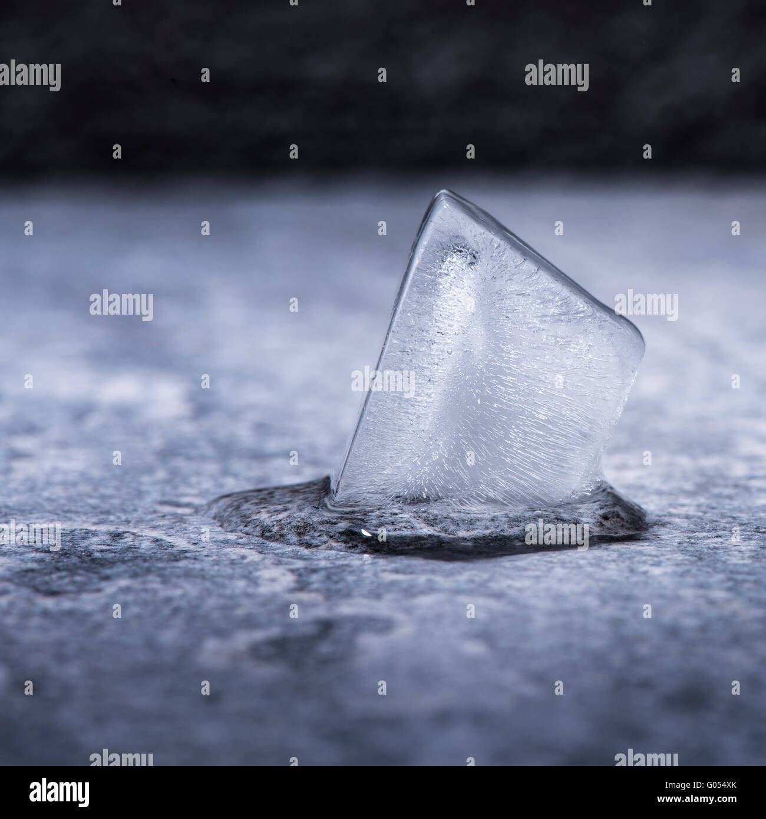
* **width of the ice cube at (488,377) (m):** 0.027
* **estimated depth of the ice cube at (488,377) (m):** 0.151
